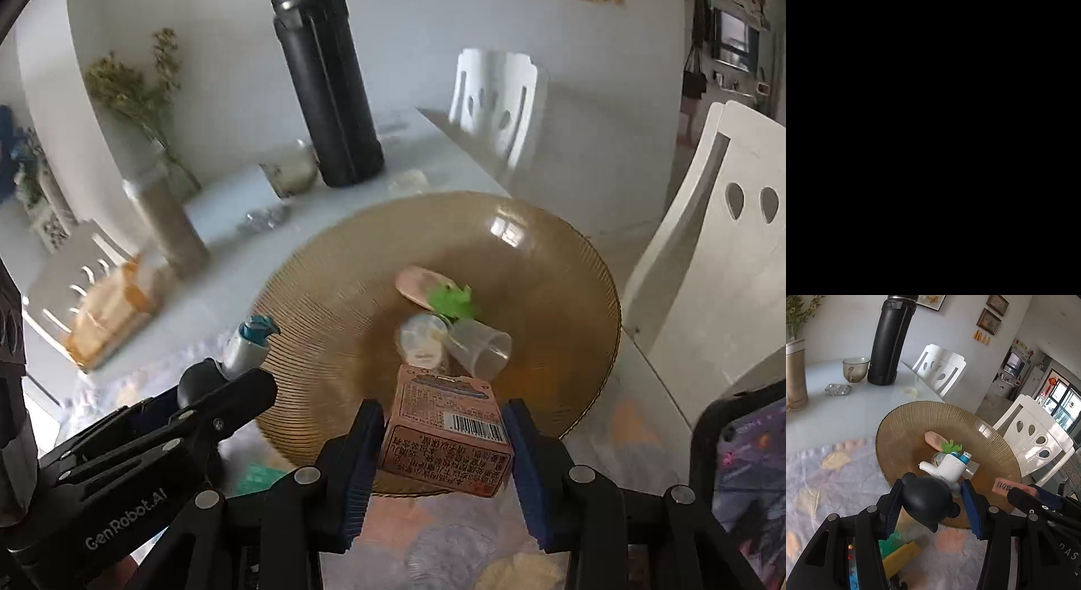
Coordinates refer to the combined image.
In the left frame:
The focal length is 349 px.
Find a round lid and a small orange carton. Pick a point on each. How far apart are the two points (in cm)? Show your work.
Round lid: at (422, 340), depth ≈ 26.6 cm
Small orange carton: at (444, 427), depth ≈ 10.2 cm
Gap across the image ≈ 2.2 cm
Depth gap = 26.6 - 10.2 = 16.4 cm
Straight-line distance = √(gap across the image² + depth gap²) = √(2.2² + 16.4²) = 16.5 cm
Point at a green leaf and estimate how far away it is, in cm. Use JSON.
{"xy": [452, 301], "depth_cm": 28.1}
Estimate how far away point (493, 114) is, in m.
0.621
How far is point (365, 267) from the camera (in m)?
0.320
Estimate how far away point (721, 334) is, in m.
0.398
